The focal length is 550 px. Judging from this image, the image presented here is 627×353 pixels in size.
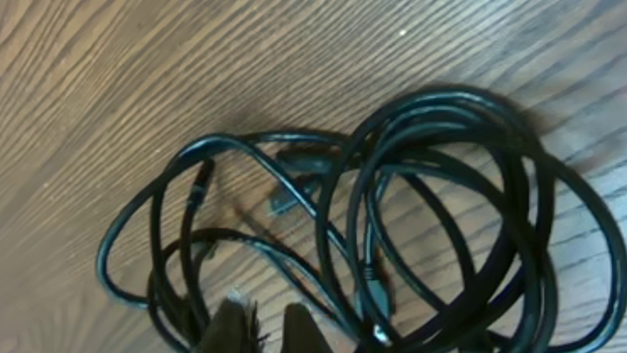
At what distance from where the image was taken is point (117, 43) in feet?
0.89

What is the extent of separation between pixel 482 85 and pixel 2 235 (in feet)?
1.36

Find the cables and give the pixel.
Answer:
[452,225]

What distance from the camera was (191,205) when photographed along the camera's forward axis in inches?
11.35

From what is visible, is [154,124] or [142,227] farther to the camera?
[142,227]

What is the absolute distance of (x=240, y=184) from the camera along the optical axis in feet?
0.92

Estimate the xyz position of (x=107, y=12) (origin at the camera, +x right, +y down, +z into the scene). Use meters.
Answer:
(-0.104, -0.082, 0.264)

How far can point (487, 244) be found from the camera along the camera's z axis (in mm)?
228

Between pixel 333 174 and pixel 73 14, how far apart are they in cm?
16.7

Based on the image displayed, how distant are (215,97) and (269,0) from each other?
60mm

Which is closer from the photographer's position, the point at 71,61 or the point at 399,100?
the point at 399,100

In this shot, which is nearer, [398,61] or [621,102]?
[621,102]

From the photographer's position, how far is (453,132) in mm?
198

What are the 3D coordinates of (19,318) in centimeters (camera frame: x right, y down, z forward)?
(-28.1, 13.6, 51.8)

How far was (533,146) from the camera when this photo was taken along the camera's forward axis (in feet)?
0.61

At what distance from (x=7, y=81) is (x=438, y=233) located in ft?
0.92

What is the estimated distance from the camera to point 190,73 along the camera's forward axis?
0.844 feet

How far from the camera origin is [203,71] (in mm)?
253
